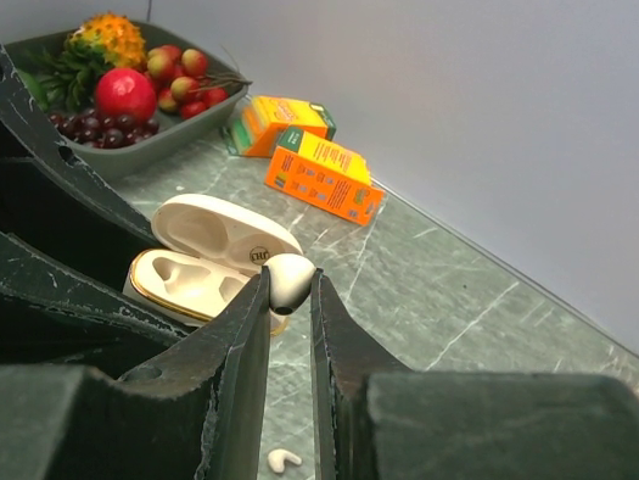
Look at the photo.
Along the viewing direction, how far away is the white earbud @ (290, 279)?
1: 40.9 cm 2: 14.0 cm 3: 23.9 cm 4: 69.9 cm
2: 14.0 cm
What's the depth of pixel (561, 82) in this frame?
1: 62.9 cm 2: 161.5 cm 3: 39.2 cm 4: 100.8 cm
1: 62.9 cm
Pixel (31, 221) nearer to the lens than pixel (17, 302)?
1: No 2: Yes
1: No
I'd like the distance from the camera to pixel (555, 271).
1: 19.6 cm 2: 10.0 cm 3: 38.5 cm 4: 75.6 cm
4: 75.6 cm
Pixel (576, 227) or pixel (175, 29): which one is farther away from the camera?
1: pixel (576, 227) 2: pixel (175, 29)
2: pixel (175, 29)
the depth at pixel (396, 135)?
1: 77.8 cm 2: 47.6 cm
1: 77.8 cm
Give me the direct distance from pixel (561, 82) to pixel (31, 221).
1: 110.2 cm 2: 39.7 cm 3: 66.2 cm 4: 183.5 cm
3: 66.2 cm
